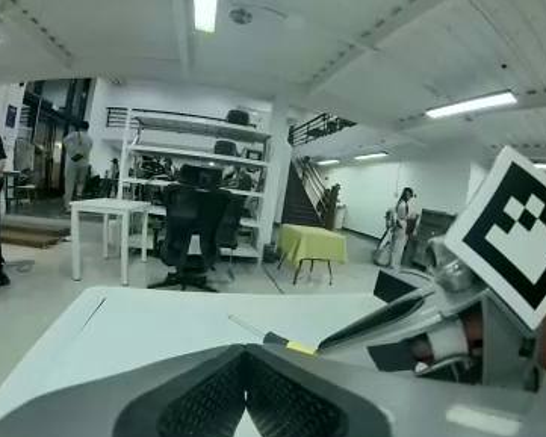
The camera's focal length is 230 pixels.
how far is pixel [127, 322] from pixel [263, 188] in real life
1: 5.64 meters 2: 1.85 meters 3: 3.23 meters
3
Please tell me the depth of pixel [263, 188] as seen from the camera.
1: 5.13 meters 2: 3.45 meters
2
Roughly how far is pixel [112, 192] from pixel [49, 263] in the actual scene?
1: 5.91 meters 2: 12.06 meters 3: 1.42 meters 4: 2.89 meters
4
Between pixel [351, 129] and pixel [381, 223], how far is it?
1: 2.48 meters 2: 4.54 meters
1
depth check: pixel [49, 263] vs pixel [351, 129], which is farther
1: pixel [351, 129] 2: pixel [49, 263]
1
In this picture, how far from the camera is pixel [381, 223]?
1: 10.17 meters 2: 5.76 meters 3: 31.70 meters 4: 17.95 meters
2
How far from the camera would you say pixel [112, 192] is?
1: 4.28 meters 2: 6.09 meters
1
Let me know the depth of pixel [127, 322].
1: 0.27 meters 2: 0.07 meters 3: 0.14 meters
1
